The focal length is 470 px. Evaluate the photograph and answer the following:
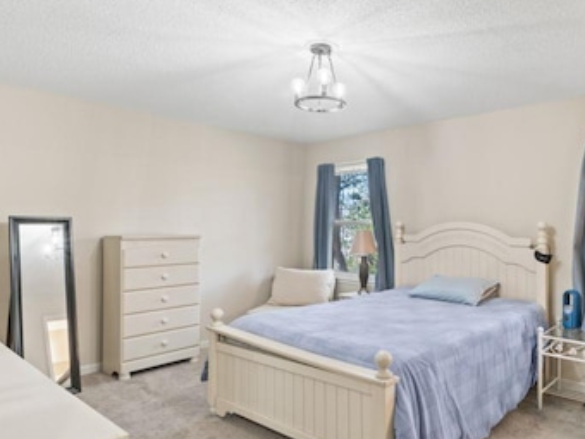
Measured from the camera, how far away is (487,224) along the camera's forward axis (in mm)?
3932

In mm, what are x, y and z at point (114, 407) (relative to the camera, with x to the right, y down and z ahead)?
(-1203, 1326, 3614)

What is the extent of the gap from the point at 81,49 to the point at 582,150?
353 centimetres

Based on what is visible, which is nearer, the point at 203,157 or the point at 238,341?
the point at 238,341

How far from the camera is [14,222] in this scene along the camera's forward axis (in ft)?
13.3

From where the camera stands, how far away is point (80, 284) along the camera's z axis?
4446 mm

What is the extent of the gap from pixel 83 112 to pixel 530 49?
143 inches

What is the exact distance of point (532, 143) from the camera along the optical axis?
3.62 meters

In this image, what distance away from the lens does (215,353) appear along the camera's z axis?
3.27m

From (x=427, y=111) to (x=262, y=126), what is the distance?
179 cm

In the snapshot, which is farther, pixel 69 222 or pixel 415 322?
pixel 69 222

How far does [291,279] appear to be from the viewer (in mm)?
5155

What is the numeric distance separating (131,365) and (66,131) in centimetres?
204

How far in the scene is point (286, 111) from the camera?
4298mm

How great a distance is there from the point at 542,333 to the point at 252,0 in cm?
284

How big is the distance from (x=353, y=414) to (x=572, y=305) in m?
1.98

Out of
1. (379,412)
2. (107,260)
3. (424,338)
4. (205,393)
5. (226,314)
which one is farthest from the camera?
(226,314)

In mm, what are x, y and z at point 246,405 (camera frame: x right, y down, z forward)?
(-253, 1166, 3037)

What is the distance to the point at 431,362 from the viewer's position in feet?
7.59

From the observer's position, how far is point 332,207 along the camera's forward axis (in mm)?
5480

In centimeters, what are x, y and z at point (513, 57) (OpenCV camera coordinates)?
(137, -100, 266)

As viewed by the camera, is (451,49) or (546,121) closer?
(451,49)

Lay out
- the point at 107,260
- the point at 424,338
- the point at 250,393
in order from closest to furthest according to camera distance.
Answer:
1. the point at 424,338
2. the point at 250,393
3. the point at 107,260
